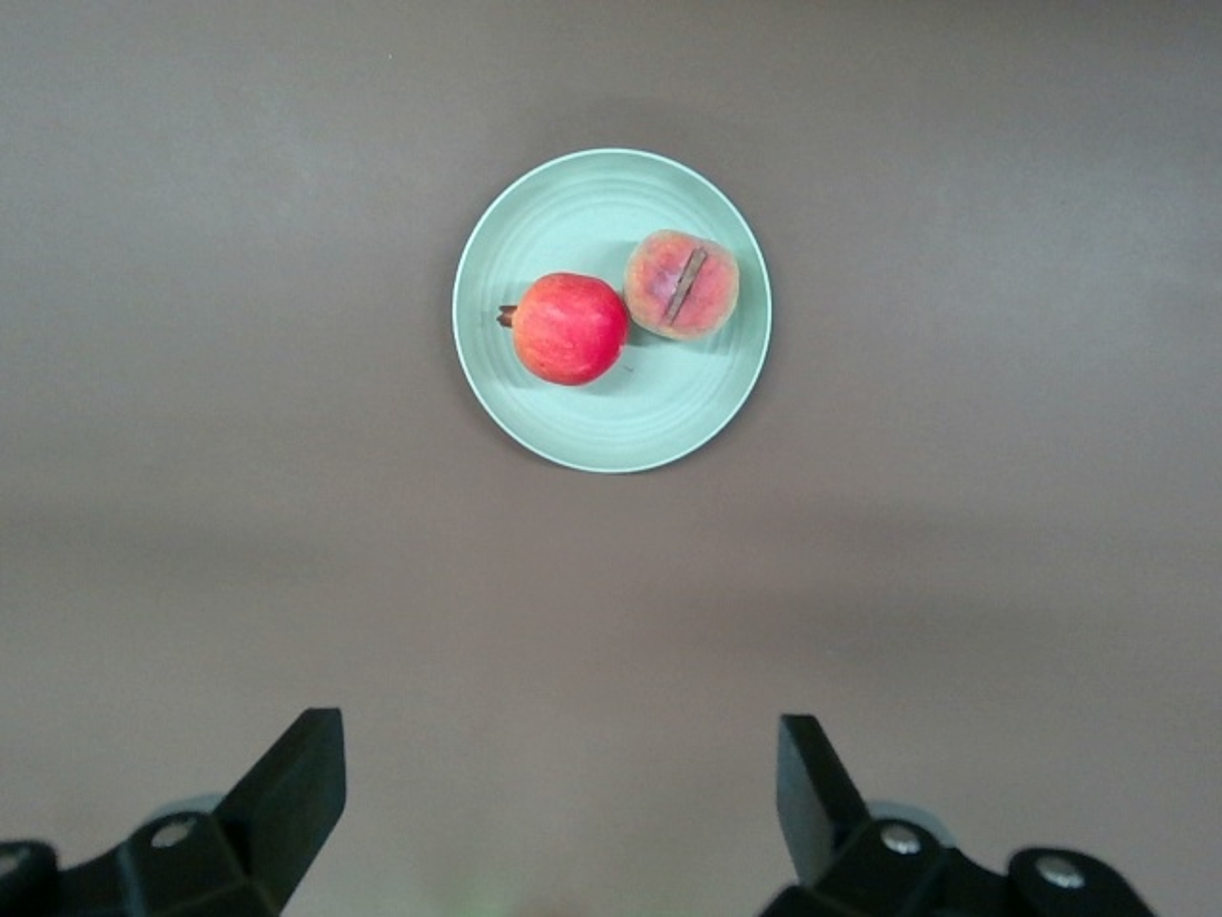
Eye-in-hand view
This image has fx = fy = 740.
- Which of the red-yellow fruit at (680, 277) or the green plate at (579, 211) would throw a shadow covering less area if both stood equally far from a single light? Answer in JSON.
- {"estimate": "the red-yellow fruit"}
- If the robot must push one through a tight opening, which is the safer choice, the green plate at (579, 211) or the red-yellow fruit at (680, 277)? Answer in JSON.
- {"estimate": "the red-yellow fruit"}
